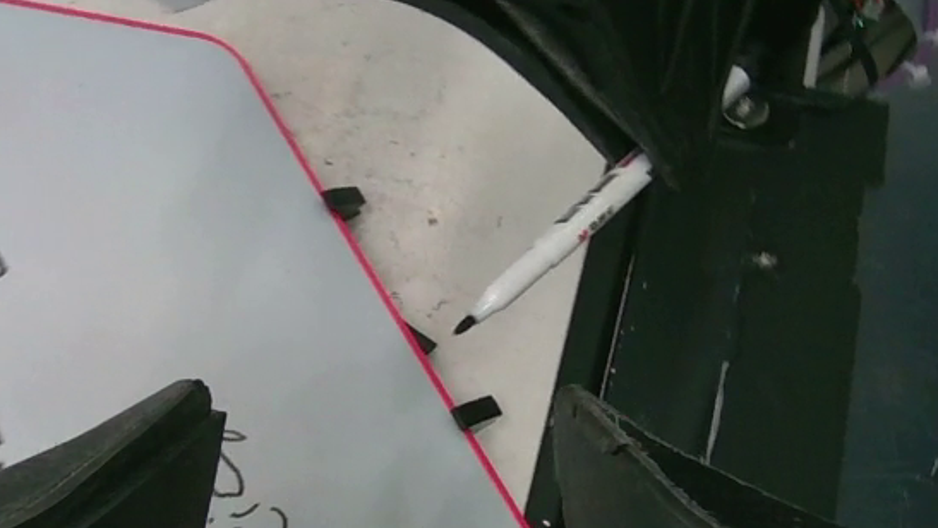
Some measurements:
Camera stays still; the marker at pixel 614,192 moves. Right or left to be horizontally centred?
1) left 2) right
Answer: 1
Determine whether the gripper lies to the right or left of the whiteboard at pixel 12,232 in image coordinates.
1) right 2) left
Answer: 1
